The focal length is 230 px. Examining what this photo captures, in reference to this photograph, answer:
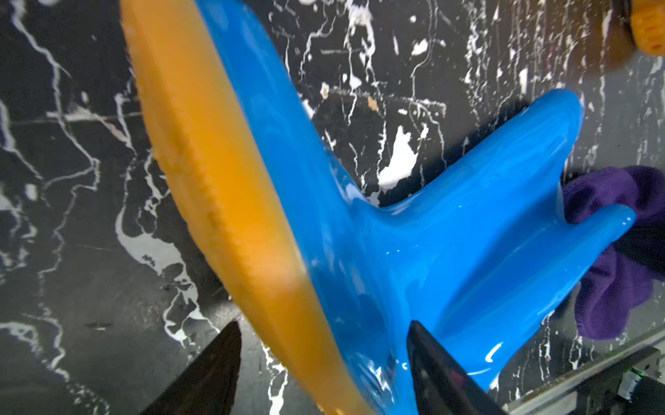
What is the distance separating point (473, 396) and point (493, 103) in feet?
0.66

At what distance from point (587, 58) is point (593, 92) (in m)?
0.03

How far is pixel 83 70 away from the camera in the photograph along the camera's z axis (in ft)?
0.32

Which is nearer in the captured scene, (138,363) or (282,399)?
(138,363)

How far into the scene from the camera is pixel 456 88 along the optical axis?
0.567ft

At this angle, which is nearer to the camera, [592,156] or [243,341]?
[243,341]

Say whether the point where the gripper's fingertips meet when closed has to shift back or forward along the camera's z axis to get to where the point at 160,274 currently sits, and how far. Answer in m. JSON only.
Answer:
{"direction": "forward", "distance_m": 0.020}

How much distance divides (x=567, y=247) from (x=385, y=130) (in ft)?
0.56

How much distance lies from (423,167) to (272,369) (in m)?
0.16

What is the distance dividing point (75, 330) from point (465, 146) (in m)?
0.25

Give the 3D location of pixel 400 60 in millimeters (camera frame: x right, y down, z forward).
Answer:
(50, -89, 154)

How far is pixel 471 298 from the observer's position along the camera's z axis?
0.585 feet

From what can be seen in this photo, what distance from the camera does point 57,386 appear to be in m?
0.10

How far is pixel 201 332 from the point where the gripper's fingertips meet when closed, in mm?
73

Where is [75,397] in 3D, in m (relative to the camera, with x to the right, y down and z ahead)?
(-0.115, 0.085, 0.107)

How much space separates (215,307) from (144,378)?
4.4 centimetres

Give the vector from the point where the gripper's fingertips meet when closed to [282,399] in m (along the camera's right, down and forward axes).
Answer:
(-0.026, 0.063, 0.047)

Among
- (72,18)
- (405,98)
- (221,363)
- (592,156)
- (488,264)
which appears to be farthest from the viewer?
(592,156)

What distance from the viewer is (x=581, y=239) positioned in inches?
7.10

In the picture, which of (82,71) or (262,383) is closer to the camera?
(82,71)

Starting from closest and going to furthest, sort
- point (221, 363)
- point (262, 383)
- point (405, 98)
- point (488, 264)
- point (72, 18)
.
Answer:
point (221, 363) → point (72, 18) → point (262, 383) → point (405, 98) → point (488, 264)

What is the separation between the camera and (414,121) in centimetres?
16.2

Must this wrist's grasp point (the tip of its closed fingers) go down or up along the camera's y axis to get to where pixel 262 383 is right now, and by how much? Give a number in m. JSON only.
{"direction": "down", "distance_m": 0.050}

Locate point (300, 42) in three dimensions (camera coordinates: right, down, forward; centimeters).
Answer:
(-1.3, -8.5, 13.0)

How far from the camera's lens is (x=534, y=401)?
247mm

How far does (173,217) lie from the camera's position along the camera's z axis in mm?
115

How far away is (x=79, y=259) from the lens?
103mm
